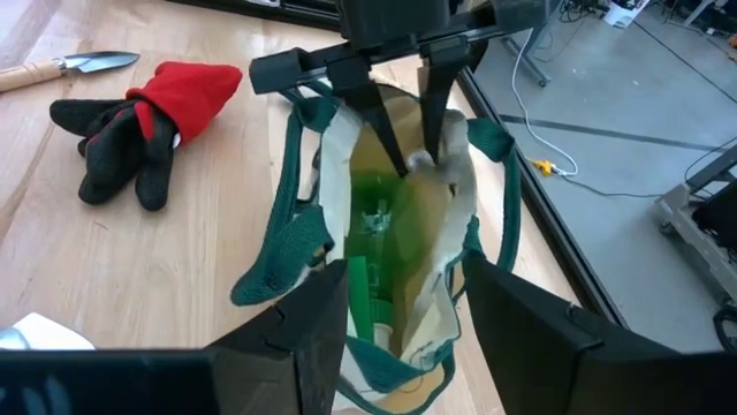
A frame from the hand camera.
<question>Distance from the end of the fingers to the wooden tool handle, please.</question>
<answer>434 millimetres</answer>
